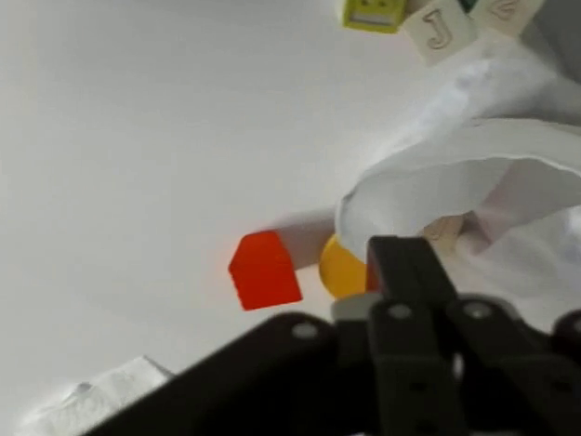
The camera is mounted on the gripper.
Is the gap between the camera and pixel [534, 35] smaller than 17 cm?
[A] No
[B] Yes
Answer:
A
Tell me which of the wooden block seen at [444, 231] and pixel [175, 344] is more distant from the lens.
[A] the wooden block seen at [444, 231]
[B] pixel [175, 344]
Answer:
B
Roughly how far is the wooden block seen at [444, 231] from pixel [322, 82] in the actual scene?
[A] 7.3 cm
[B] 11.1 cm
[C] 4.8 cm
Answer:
B
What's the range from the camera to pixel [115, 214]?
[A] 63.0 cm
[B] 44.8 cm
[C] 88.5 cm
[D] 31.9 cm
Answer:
B
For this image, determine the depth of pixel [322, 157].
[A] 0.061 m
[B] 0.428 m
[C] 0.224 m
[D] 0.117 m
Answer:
B
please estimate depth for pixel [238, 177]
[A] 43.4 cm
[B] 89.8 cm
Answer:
A
